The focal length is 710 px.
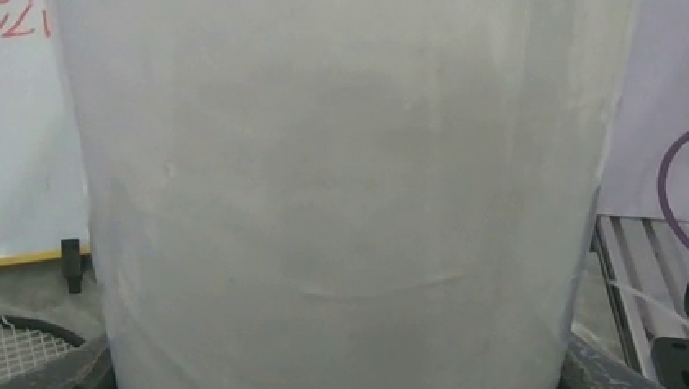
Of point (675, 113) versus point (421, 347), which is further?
point (675, 113)

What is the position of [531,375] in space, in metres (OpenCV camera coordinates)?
(0.022, 0.022, 0.082)

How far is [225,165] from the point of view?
6.3cm

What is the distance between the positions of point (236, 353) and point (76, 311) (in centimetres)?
48.9

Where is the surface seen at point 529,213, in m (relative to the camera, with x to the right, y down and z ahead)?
(0.018, 0.002, 0.068)

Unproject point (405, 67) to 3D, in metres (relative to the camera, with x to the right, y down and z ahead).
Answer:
(0.005, -0.010, 0.058)

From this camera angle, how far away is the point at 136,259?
7.2 centimetres

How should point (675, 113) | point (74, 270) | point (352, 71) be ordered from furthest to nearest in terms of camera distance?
point (675, 113), point (74, 270), point (352, 71)

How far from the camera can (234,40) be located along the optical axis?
0.06 meters

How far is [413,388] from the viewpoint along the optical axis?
0.07m

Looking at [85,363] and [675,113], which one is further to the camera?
[675,113]

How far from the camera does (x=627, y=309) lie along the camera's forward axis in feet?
1.75

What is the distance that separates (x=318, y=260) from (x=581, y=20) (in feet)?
0.10

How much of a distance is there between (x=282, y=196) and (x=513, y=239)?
0.076 ft

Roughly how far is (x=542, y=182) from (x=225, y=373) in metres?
0.04

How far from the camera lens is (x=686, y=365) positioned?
440 mm

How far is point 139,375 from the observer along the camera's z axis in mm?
83

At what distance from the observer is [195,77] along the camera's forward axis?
60 millimetres

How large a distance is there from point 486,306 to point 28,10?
596mm

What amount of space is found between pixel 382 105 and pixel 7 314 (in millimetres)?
522

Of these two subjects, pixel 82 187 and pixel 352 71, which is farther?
pixel 82 187

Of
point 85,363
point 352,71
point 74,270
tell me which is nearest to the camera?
point 352,71

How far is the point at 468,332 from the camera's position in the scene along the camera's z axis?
72 mm
